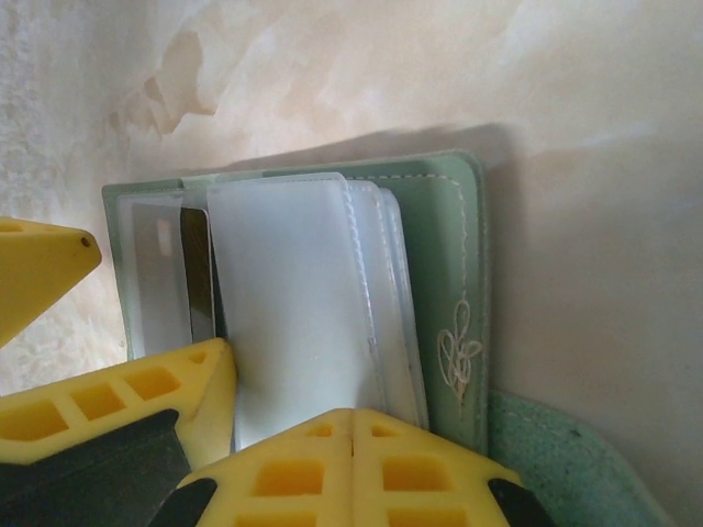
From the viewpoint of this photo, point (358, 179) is 86 mm away.
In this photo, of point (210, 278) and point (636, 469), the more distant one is point (210, 278).
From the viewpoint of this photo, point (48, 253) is 162 mm away.
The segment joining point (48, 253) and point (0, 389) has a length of 468 mm.
